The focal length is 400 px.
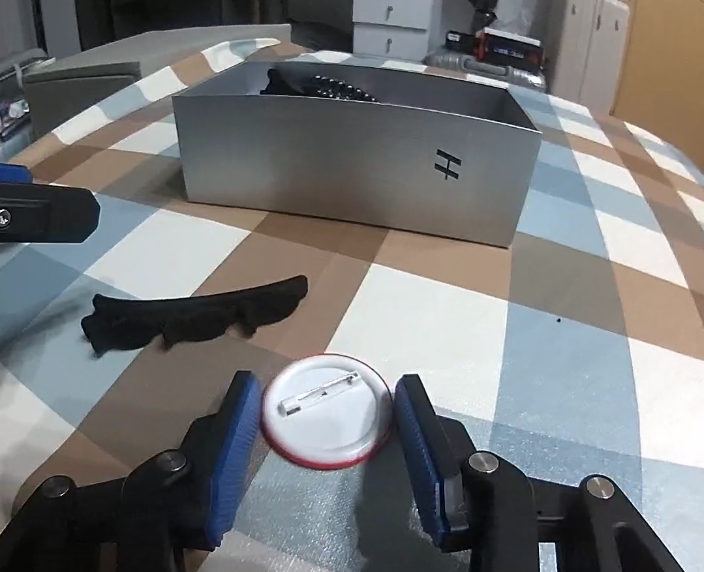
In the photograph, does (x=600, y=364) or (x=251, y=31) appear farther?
(x=251, y=31)

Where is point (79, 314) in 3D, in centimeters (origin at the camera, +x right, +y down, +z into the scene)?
(-11.8, 1.3, 14.6)

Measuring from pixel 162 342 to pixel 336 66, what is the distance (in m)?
0.203

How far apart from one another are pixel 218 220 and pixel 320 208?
54 mm

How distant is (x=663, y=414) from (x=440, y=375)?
10.1 cm

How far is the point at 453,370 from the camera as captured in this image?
140 mm

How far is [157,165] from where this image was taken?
253 millimetres

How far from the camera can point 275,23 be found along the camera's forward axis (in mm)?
1828

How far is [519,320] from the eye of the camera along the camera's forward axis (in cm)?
16.1

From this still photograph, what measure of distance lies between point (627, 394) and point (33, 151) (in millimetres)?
467

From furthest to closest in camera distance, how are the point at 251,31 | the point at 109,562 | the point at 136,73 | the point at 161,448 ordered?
1. the point at 251,31
2. the point at 136,73
3. the point at 161,448
4. the point at 109,562

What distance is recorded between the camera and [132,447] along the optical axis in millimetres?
107

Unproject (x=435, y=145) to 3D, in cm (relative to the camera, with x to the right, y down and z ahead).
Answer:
(3.8, -6.3, 17.0)

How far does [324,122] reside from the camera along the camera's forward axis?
6.77 inches

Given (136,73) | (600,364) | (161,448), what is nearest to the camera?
(161,448)

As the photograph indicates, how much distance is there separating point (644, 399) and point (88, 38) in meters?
3.102

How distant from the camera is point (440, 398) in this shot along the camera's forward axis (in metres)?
0.131

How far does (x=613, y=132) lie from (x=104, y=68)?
26.79 inches

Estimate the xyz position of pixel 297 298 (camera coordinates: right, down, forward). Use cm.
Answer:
(-2.1, 0.5, 15.9)

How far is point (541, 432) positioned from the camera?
0.121 meters

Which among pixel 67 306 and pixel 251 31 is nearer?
pixel 67 306

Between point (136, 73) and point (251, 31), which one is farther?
point (251, 31)

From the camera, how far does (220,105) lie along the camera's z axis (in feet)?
0.572
